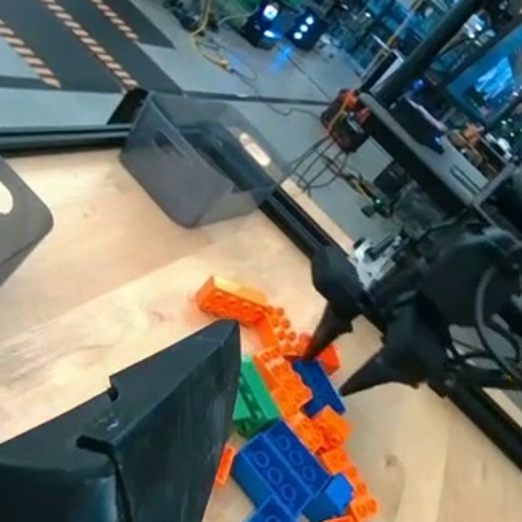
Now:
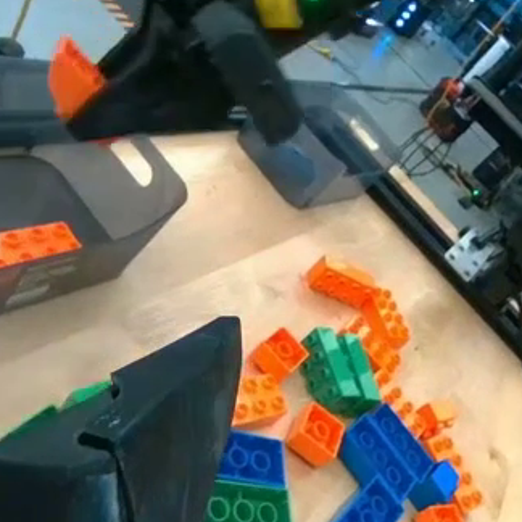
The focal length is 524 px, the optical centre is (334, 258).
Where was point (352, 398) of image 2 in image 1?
[241, 420]
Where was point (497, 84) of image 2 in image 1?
[387, 98]
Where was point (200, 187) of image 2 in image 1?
[76, 210]
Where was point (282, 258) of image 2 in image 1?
[169, 281]
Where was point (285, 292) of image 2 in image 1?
[173, 316]
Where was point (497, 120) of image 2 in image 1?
[388, 133]
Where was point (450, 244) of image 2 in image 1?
[344, 256]
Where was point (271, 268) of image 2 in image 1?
[156, 292]
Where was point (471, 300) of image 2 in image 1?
[366, 311]
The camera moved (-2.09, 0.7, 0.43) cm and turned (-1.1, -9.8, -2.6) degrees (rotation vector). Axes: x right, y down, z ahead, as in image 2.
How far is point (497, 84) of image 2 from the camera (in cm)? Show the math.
Match in image 1: (387, 98)
Lens distortion: small
Without the rotation = (387, 98) rotated by (1.1, 9.8, 2.6) degrees = (489, 86)
Parallax in x = 489 − 497 = -8 px, too small to triangulate
Depth ≈ 123.6 cm
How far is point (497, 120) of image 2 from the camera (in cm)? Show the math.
Match in image 1: (388, 133)
Lens distortion: small
Without the rotation = (388, 133) rotated by (1.1, 9.8, 2.6) degrees = (488, 123)
Parallax in x = 488 − 497 = -9 px, too small to triangulate
Depth ≈ 120.8 cm
